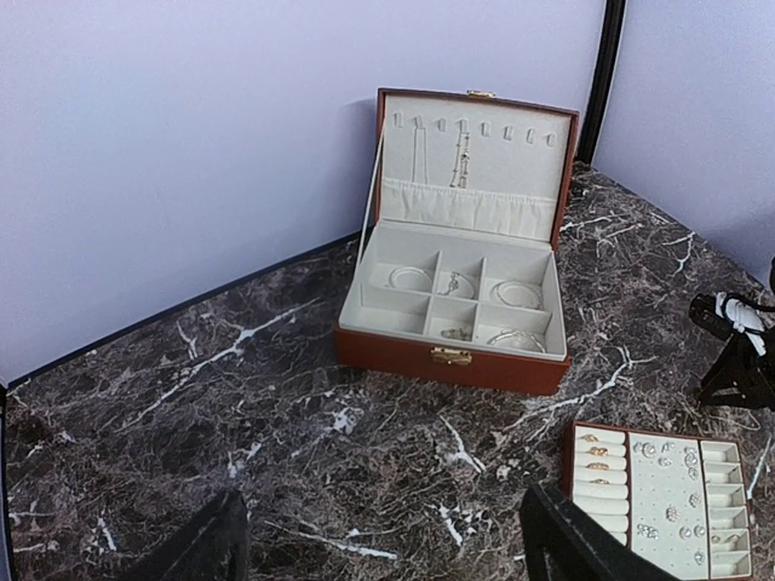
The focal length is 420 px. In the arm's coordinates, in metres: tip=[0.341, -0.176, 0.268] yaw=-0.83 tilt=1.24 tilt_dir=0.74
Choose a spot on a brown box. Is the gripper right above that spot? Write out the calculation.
Brown box: pixel (453, 301)
Where the gripper would land: below the picture
Gap right in the picture ≈ 0.077 m
Gap up in the picture ≈ 0.294 m
Picture right, in the arm's axes = (cos(yaw), sin(yaw)) = (cos(-0.83), sin(-0.83)) = (0.675, -0.738)
Picture up, in the arm's axes = (-sin(yaw), cos(yaw)) = (0.738, 0.675)
Move = gap right * picture right + gap up * picture up = 0.077 * (0.675, -0.738) + 0.294 * (0.738, 0.675) = (0.269, 0.142) m
New position = tip + move = (0.341, -0.176) + (0.269, 0.142) = (0.610, -0.034) m
Length of the move = sqrt(0.269^2 + 0.142^2) = 0.304 m
Lined up (within 0.02 m)? 0.304 >= 0.02, so no
